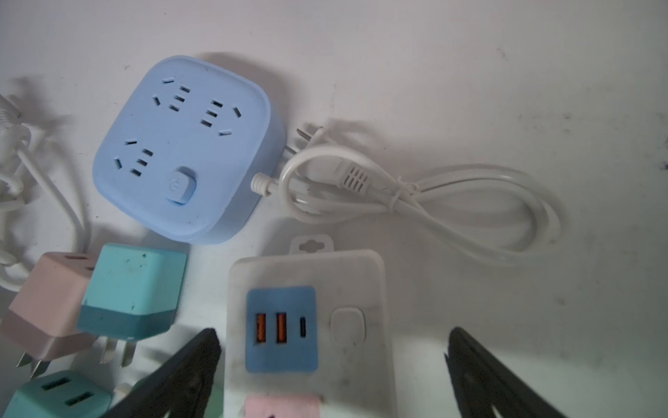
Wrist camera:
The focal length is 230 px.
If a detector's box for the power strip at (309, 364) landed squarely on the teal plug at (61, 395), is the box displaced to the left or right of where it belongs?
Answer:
Left.
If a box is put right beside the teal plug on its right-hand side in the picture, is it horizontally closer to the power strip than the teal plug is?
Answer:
Yes.
